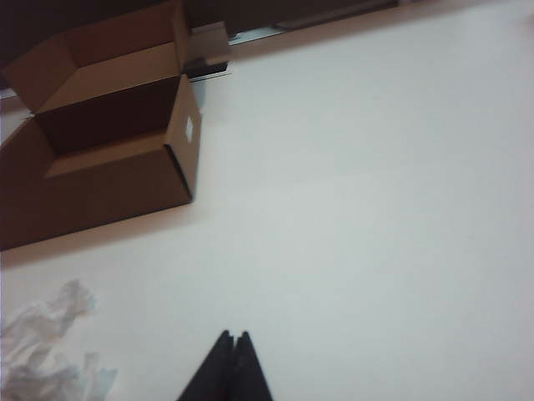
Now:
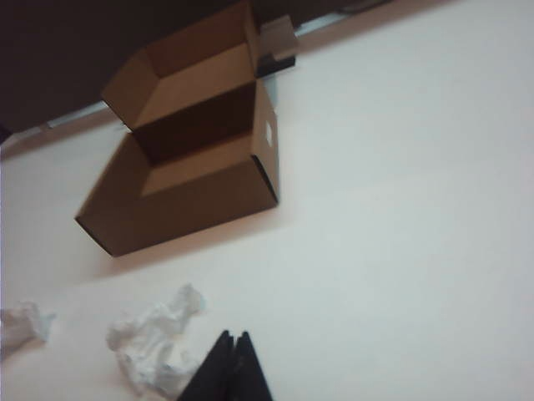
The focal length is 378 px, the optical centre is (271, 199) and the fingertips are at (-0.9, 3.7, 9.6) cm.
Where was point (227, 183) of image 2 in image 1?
[135, 172]
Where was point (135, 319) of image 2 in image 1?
[4, 318]
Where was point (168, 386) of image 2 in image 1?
[27, 391]
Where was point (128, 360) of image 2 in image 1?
out of view
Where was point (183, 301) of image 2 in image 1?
[68, 299]
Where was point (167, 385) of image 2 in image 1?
[25, 390]
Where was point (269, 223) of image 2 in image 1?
[181, 219]
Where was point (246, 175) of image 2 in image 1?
[157, 166]
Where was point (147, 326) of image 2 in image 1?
[16, 326]
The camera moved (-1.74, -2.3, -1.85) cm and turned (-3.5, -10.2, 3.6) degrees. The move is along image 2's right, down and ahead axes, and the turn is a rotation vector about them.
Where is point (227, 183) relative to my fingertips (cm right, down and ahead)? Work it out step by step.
Match in image 1: (135, 172)
Lens distortion: small
With the camera's turn undone = (135, 172) rotated by (3.5, 10.2, -3.6) degrees = (205, 157)
Shift in y = 157 − 183 = -26 px
Pixels from centre = 157 − 199 = -42 px
Depth = (focal length × move down − pixels from centre × move ahead) / shift = (378 × (-2.3) − (-42) × (-1.85)) / (-26) = (-869.4 − 77.7) / (-26) = -947.1 / (-26) = 36.4 cm
Right of the camera = (x − centre x) × depth / focal length = (227 − 271) × 36.4 / 378 = -4.2 cm
Down from the camera = (y − centre y) × depth / focal length = (183 − 199) × 36.4 / 378 = -1.5 cm
From the fingertips = (right, down, depth) − fingertips = (-4.2, -1.5, 36.4) − (-0.9, 3.7, 9.6) = (-3.3, -5.2, 26.8) cm
If I closed now, would that point be between the fingertips? no
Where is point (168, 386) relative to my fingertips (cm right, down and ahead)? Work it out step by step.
Match in image 1: (27, 391)
Lens distortion: small
With the camera's turn undone = (27, 391) rotated by (3.5, 10.2, -3.6) degrees = (128, 359)
Shift in x = 128 − 168 = -40 px
Pixels from centre = 128 − 271 = -143 px
Depth = (focal length × move right − pixels from centre × move ahead) / shift = (378 × (-1.74) − (-143) × (-1.85)) / (-40) = (-657.72 − 264.55) / (-40) = -922.27 / (-40) = 23.1 cm
Right of the camera = (x − centre x) × depth / focal length = (168 − 271) × 23.1 / 378 = -6.3 cm
Down from the camera = (y − centre y) × depth / focal length = (386 − 199) × 23.1 / 378 = 11.4 cm
From the fingertips = (right, down, depth) − fingertips = (-6.3, 11.4, 23.1) − (-0.9, 3.7, 9.6) = (-5.4, 7.7, 13.5) cm
If I closed now, would that point be between the fingertips? no
